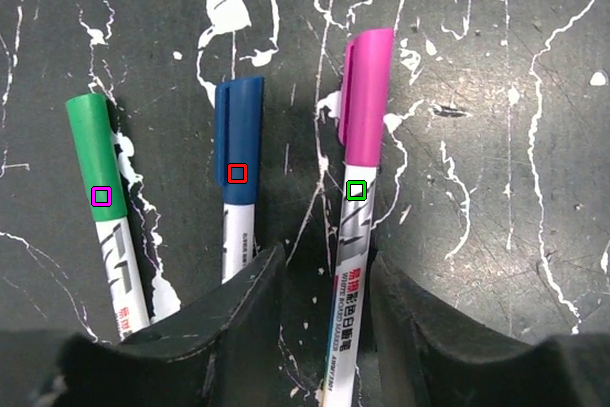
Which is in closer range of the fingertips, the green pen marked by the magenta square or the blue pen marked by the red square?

The blue pen.

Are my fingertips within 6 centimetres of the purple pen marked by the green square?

Yep.

